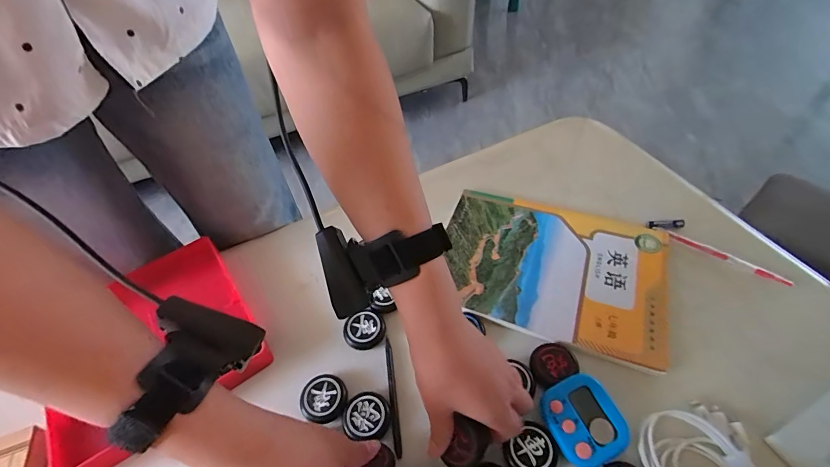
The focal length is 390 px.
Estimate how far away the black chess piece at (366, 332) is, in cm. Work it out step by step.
Opposite edges: (342, 330), (385, 330)
True size parallel to the image plane ≈ 4.6 cm
Size in pixels = 385 - 342 = 43 px
Depth = focal length × true size / size in pixels = 390 × 4.6 / 43 = 41.7 cm
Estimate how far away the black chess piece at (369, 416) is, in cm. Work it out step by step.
Opposite edges: (366, 391), (366, 440)
True size parallel to the image plane ≈ 4.6 cm
Size in pixels = 440 - 391 = 49 px
Depth = focal length × true size / size in pixels = 390 × 4.6 / 49 = 36.6 cm
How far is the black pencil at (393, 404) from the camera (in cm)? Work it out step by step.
Opposite edges: (387, 335), (398, 459)
True size parallel to the image plane ≈ 12.2 cm
Size in pixels = √((398 - 387)² + (459 - 335)²) = 124 px
Depth = focal length × true size / size in pixels = 390 × 12.2 / 124 = 38.4 cm
